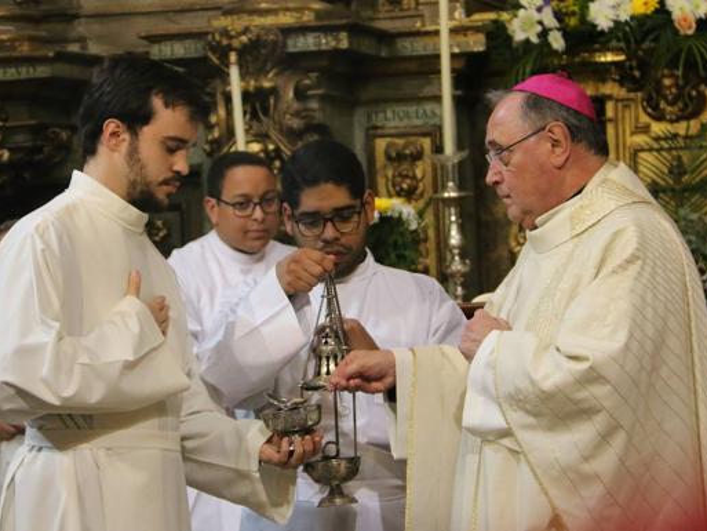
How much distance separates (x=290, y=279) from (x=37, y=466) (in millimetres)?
1066

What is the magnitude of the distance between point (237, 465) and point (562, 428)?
1.06 metres

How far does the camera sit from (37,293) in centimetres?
439

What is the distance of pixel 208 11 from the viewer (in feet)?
25.9

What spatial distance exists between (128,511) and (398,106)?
325 centimetres

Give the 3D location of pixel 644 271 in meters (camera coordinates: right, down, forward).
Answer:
(0.75, 0.01, 4.49)

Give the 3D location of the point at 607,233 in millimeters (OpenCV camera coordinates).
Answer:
(672, -84, 4626)

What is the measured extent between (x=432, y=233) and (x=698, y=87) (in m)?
1.24

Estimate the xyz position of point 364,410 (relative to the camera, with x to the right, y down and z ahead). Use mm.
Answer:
(35, 456, 5500)

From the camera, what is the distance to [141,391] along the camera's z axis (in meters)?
4.47

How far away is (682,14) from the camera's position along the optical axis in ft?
22.5

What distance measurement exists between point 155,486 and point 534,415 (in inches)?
40.4

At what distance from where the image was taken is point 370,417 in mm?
5492

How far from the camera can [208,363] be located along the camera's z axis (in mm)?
5448

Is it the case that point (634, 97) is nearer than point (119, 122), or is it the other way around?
point (119, 122)

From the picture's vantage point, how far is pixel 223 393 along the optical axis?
5.42 m

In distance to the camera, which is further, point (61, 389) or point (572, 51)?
point (572, 51)

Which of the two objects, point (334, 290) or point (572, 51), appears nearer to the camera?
point (334, 290)

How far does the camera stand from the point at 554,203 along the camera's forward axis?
189 inches

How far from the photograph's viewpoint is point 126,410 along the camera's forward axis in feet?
14.9

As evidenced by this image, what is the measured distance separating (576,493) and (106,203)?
58.2 inches
